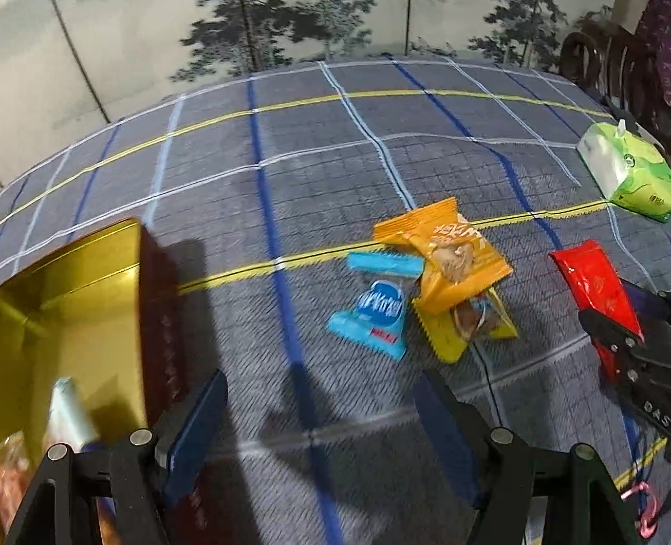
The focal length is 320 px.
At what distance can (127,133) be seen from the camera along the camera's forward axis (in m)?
0.328

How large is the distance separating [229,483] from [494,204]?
26.5 cm

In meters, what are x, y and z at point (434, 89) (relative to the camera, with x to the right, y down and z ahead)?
(0.126, -0.232, 0.339)

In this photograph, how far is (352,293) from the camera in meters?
0.190

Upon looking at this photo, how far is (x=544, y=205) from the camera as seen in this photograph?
0.231 meters

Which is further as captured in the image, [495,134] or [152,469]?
[495,134]

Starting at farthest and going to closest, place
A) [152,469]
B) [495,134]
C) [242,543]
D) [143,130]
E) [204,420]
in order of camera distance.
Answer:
1. [143,130]
2. [495,134]
3. [242,543]
4. [204,420]
5. [152,469]

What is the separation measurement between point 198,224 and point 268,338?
0.113 m

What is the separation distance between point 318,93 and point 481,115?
191 mm

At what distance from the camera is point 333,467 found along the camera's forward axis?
13.7 cm

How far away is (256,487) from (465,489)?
0.115 m

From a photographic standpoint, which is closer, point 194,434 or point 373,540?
point 194,434

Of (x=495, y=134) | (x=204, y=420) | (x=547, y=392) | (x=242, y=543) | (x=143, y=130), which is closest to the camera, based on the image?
(x=204, y=420)

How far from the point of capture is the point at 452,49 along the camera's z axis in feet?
2.740

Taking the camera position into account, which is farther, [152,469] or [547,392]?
[547,392]

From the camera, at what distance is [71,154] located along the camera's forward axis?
328 millimetres

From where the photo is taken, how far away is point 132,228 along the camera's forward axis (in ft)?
0.559

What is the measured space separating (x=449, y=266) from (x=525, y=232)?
10.0cm

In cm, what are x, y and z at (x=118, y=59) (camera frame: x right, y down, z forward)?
(-58.2, -60.1, 56.7)

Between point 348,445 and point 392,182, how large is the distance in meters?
0.190

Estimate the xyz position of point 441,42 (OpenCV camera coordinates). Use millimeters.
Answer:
(362, -776, 813)

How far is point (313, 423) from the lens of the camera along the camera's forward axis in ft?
0.491

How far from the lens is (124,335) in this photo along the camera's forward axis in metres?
0.179
